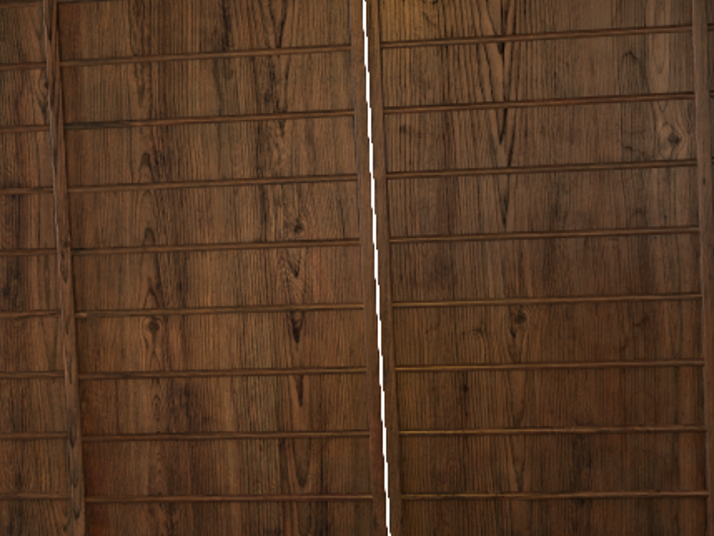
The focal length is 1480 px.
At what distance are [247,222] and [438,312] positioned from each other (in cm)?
63

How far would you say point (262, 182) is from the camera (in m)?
4.39

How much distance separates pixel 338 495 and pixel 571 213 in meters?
1.09

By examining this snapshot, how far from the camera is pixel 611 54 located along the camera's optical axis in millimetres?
4330

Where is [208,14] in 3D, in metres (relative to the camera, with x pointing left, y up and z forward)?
(0.44, 0.76, 4.35)

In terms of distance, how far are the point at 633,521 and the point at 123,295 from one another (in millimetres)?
1641

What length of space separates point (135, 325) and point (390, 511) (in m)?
0.94

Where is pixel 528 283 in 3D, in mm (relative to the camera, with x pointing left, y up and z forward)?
(-496, -43, 4425)

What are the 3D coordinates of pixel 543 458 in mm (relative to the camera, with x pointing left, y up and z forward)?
(-540, -556, 4489)

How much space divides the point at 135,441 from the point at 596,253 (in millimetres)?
1491

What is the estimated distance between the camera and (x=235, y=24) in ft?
14.3

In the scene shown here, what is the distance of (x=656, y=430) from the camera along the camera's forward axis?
14.6ft

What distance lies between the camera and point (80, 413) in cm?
451

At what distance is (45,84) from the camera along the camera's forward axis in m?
4.44

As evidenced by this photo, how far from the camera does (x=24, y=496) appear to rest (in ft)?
15.1

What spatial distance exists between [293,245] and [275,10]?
701mm

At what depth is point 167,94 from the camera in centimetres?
439

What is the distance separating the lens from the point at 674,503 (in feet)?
14.7
